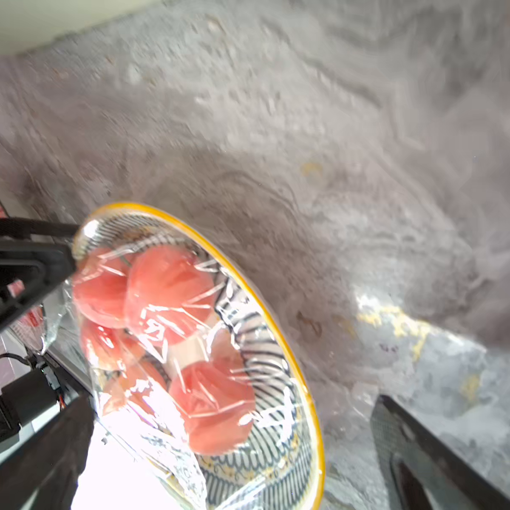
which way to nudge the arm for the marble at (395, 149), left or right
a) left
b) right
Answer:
b)
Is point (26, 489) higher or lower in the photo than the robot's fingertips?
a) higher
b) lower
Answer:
b)
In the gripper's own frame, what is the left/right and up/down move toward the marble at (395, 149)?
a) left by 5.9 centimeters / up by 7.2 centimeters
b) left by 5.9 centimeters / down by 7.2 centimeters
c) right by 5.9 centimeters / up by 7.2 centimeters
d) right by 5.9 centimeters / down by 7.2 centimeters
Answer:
c)
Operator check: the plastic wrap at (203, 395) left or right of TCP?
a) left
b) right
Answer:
a)
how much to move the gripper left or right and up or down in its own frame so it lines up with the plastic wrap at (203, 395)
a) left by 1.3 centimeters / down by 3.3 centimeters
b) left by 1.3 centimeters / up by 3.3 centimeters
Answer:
a)
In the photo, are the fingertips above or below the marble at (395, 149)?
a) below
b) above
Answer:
a)
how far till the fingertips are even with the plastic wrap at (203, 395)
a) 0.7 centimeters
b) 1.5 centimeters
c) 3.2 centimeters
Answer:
c)
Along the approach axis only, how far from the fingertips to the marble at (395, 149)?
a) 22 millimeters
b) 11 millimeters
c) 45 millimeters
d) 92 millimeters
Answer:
c)
